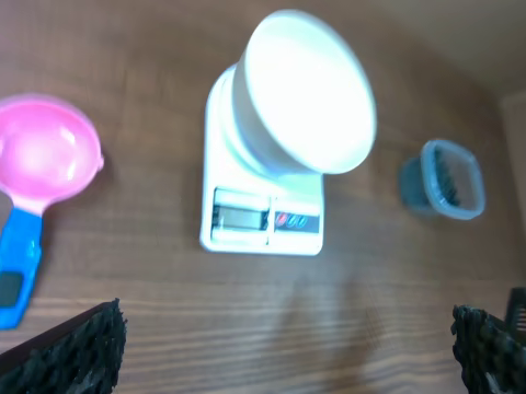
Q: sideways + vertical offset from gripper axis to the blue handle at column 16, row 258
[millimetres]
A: It's 194 mm to the left and 73 mm down.
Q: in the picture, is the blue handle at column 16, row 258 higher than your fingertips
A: Yes.
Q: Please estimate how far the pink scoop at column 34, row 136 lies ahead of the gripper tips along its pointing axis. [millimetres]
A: The pink scoop at column 34, row 136 is 196 mm ahead.
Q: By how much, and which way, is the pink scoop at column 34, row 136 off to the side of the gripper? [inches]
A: It comes to 8.0 in to the left.
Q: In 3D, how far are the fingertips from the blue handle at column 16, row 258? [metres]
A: Approximately 0.244 m.
